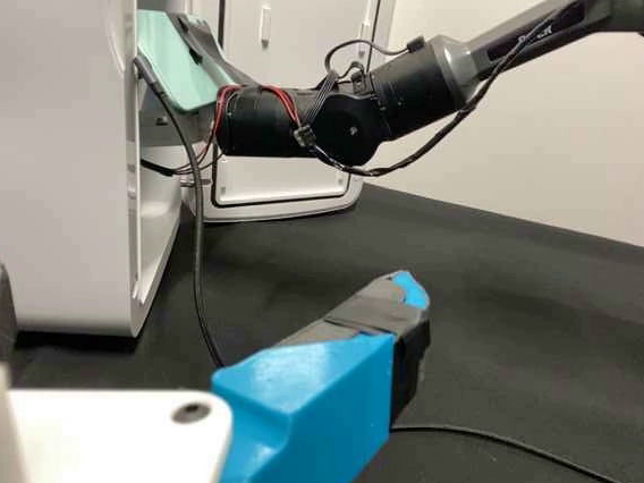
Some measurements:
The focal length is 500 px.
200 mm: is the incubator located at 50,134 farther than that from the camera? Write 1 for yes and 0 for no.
1

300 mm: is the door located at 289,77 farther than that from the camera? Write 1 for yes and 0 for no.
1

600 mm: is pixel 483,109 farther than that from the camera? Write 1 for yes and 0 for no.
1

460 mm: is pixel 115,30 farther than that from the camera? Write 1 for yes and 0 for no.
0

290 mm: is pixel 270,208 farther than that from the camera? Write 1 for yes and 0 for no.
1

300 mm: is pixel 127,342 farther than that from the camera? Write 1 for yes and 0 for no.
1

